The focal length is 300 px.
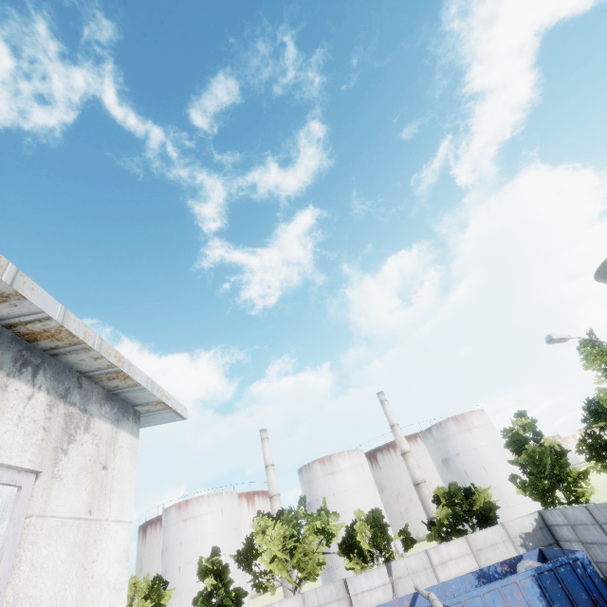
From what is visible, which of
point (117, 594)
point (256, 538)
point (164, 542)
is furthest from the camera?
point (164, 542)

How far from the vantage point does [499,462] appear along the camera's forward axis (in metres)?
49.8

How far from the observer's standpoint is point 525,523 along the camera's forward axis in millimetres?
22031

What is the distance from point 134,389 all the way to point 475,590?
67.4 feet

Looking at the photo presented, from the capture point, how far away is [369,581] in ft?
68.3

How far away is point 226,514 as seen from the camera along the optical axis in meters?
51.6

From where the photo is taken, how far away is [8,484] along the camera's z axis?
7.45ft

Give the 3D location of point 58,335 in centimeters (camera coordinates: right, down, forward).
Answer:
(-217, 28, 269)

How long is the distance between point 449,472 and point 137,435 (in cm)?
6239

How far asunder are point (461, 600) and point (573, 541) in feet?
36.1

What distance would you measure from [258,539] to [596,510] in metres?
23.0

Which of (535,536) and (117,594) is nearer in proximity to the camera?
(117,594)

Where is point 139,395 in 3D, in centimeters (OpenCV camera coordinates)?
(-206, 115, 381)

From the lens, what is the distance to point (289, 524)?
2509 cm

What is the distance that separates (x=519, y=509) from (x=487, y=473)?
18.5 feet

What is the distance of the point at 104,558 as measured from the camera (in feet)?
9.51

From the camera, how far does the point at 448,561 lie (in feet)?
69.6

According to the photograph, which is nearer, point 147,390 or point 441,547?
point 147,390

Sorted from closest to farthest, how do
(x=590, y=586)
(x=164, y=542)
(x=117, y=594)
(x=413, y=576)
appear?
1. (x=117, y=594)
2. (x=590, y=586)
3. (x=413, y=576)
4. (x=164, y=542)

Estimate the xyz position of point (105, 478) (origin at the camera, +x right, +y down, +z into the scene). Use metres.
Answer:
(-2.08, 1.84, 3.20)

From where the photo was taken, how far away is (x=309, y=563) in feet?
79.0

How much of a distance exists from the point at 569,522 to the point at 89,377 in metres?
28.6
